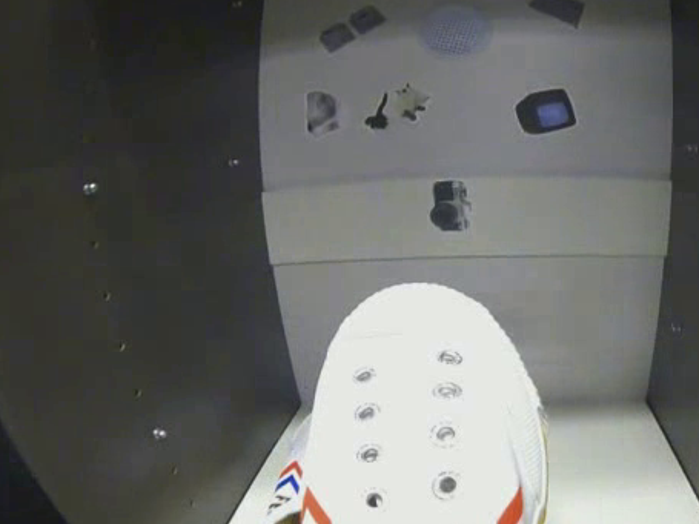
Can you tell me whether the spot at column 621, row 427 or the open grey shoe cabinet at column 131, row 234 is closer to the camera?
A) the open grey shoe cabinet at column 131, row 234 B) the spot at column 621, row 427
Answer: A
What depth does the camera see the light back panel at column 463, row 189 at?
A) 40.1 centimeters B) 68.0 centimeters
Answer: A
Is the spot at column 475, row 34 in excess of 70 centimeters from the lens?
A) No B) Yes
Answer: A
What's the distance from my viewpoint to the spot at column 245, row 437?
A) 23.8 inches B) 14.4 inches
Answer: B
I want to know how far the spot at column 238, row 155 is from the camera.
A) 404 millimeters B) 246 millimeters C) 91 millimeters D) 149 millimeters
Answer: A
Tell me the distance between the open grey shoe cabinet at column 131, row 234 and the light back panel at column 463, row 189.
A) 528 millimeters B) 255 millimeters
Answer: B
